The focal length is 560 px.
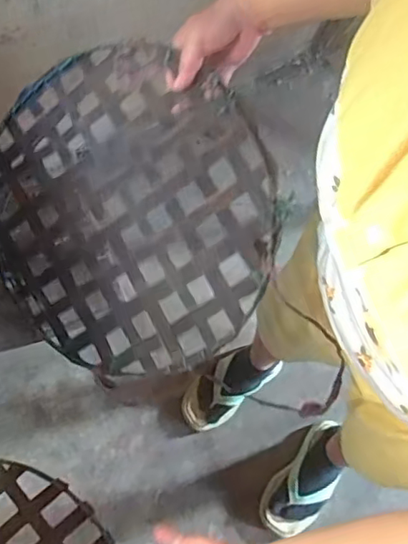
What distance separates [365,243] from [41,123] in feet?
1.427

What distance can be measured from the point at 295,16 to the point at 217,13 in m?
0.074

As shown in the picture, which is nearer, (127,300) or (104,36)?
(127,300)

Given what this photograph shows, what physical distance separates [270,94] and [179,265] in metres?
1.012

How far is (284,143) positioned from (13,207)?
1009 mm

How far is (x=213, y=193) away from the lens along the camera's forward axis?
1.894 ft

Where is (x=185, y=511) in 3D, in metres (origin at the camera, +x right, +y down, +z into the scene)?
(-0.044, 0.468, 1.191)

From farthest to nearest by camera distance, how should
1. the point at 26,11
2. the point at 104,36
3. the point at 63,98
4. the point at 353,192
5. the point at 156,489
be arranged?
the point at 156,489 → the point at 104,36 → the point at 26,11 → the point at 63,98 → the point at 353,192

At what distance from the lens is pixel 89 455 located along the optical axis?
117.3 centimetres

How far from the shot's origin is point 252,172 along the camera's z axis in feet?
1.843

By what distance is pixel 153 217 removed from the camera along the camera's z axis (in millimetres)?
603

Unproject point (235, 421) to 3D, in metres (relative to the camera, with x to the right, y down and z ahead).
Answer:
(0.057, 0.301, 1.227)

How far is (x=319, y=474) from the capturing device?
1172mm

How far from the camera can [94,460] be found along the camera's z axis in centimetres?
117.2

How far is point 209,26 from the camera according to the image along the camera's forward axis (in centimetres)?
52.8

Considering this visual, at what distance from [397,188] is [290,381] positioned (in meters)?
0.984

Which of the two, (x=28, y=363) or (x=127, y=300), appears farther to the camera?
(x=28, y=363)

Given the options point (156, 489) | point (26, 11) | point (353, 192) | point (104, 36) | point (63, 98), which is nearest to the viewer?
point (353, 192)

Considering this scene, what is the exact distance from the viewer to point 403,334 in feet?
1.071

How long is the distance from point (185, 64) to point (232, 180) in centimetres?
12.6

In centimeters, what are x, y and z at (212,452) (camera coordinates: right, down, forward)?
(0.9, 36.1, 121.7)

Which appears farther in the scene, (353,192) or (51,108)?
(51,108)

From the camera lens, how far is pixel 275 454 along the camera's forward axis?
122.8 centimetres
